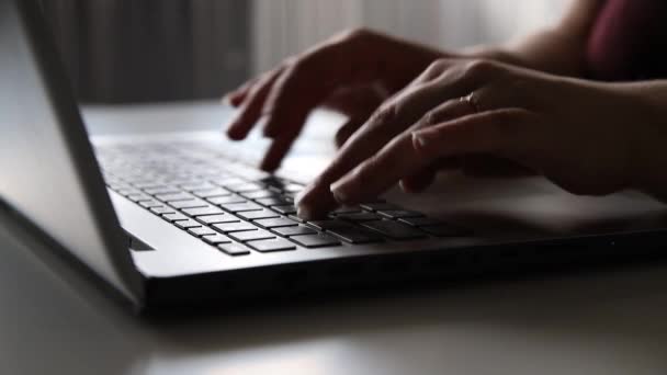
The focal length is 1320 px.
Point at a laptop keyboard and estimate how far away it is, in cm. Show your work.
Location: (245, 202)
Edges: (103, 169), (462, 235)
Size in the image = sqrt((462 - 103)^2 + (235 - 169)^2) = 365 px
Real size ≈ 22.0 cm
Depth = focal length * real size / size in the image = 1320 * 22.0 / 365 = 79.6 cm
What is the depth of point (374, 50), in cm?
112.4
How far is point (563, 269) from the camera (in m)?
0.721
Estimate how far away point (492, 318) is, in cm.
64.4
